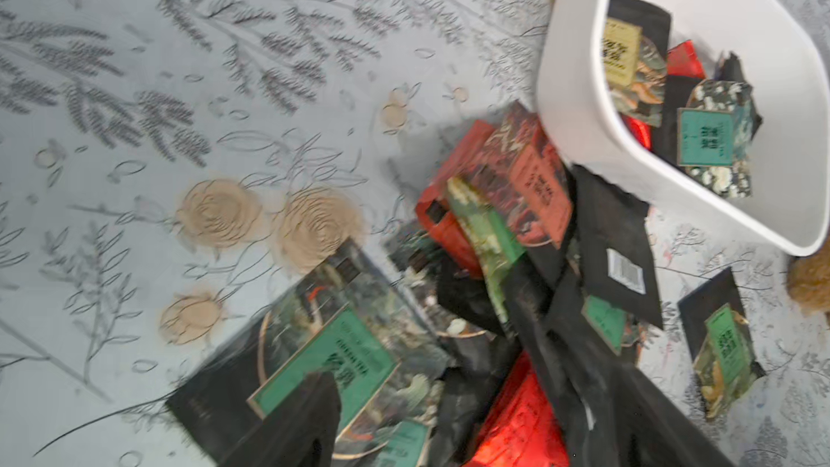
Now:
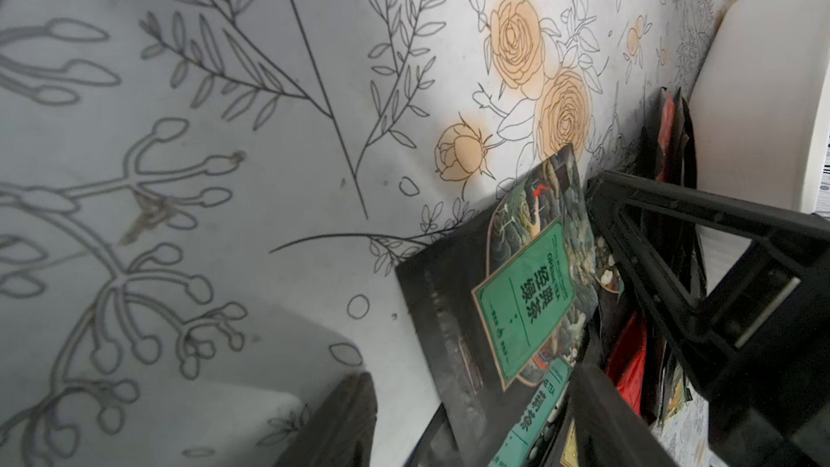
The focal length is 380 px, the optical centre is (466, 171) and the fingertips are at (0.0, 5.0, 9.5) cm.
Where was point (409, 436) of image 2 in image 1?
out of view
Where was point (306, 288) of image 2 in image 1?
[74, 466]
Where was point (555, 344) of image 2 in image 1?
[376, 414]
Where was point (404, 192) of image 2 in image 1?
[141, 371]
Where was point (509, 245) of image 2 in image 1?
[286, 350]
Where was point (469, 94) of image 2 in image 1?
[179, 276]
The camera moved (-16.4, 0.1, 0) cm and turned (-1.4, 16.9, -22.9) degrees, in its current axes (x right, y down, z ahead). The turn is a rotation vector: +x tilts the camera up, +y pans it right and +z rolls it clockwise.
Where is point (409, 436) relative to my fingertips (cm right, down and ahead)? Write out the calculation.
In image 1: out of view, so can't triangulate
Estimated depth ≈ 11.4 cm
Right of the camera ≈ -1.7 cm
Down from the camera ≈ 7.5 cm
From the fingertips = (right, down, depth) - fingertips = (-1.7, 7.5, 11.4) - (0.0, 5.0, 9.5) = (-1.7, 2.5, 1.9) cm
Between the fingers? no
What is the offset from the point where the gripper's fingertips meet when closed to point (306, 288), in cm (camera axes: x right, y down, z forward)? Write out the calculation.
In image 1: (74, 466)
Lens distortion: small
With the camera's turn undone = (74, 466) rotated by (1.4, -16.9, 22.9) degrees = (-425, 316)
Disparity in x = -425 - 306 = -731 px
Pixels from centre = -425 - 466 = -891 px
Depth = (focal length × move right - pixels from centre × move ahead) / disparity = (380 × (-16.4) - (-891) × 0) / (-731) = (-6232 - 0) / (-731) = -6232 / (-731) = 8.5 cm
Right of the camera = (x - centre x) × depth / focal length = (306 - 466) × 8.5 / 380 = -3.6 cm
Down from the camera = (y - centre y) × depth / focal length = (288 - 171) × 8.5 / 380 = 2.6 cm
From the fingertips = (right, down, depth) - fingertips = (-3.6, 2.6, 8.5) - (0.0, 5.0, 9.5) = (-3.6, -2.4, -1.0) cm
Between the fingers? no
